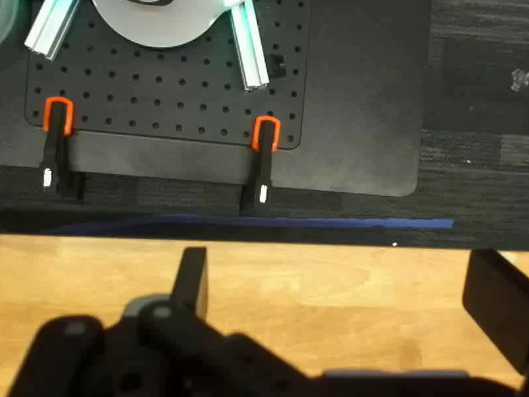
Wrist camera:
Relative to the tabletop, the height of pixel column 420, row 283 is 0 mm.
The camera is 548 mm above the tabletop.
